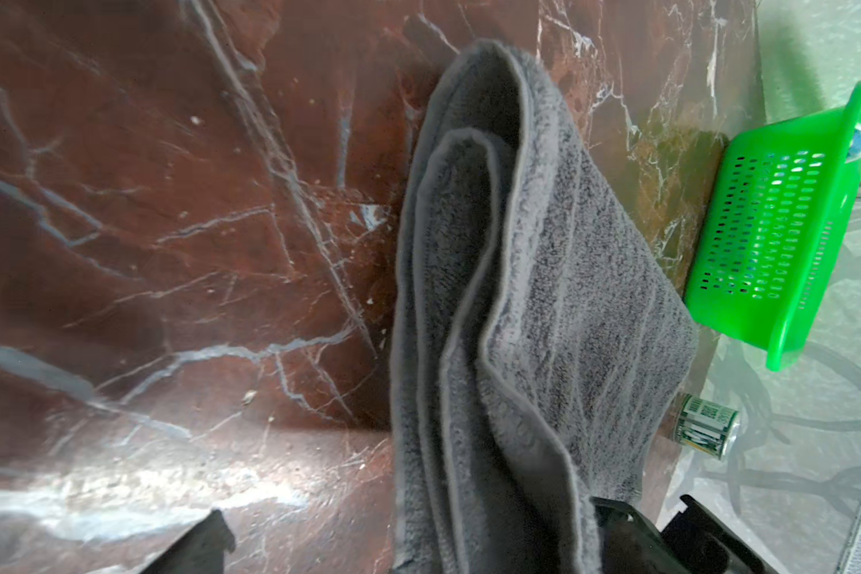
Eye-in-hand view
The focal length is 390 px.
(1) what's the in-plane offset to the grey towel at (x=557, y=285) from the tool tip's line
(a) 3.0 inches right / 0.6 inches up (b) 3.0 inches left / 0.6 inches up
Solution: a
(2) What depth would a depth sensor at the camera report for the grey towel?
(a) 34.4 inches (b) 3.7 inches (c) 7.8 inches (d) 16.3 inches
Solution: c
